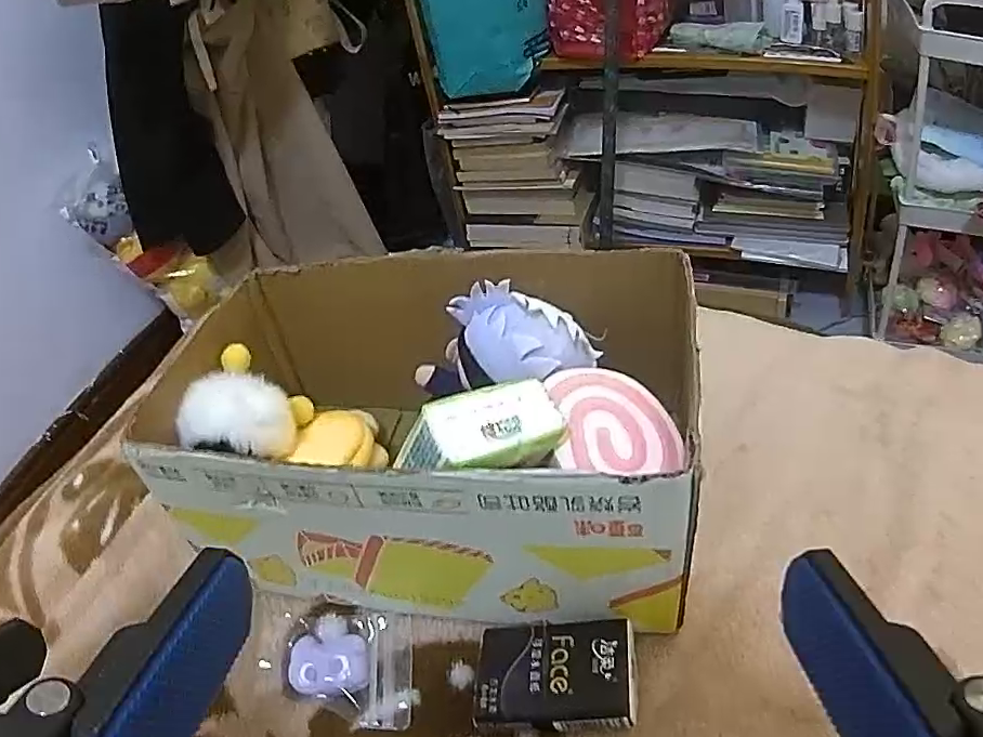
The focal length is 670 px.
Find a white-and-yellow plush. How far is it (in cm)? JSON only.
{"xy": [284, 424], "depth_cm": 31.1}
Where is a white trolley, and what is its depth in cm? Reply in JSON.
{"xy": [966, 170], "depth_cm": 68.2}
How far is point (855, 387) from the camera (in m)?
0.374
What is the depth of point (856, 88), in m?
0.841
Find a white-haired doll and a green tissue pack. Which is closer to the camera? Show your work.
White-haired doll: pixel (511, 338), depth ≈ 30.9 cm
Green tissue pack: pixel (484, 435), depth ≈ 23.1 cm
Depths: 23.1 < 30.9
Closer: green tissue pack
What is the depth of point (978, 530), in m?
0.282
